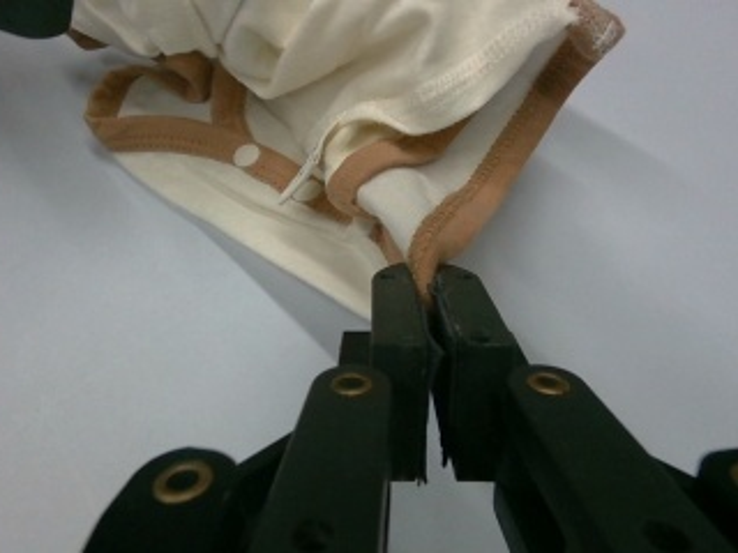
What's the range from the camera to pixel (x=423, y=190)? Approx. 4.7 in.
which is deeper pixel (x=646, y=374) or pixel (x=118, y=169) Pixel (x=118, y=169).
Is distance camera to pixel (x=264, y=47) smaller than 10 in? True or false? True.
How far into the scene is pixel (x=10, y=379), counting from the camera? Approx. 5.4 in.
Find the depth of pixel (x=123, y=309). Approx. 5.8 in.
Tell me the distance from the viewpoint to pixel (x=718, y=79). Approx. 6.9 in.
Straight-line distance, pixel (x=718, y=79) to pixel (x=646, y=374)? Approx. 4.7 in.
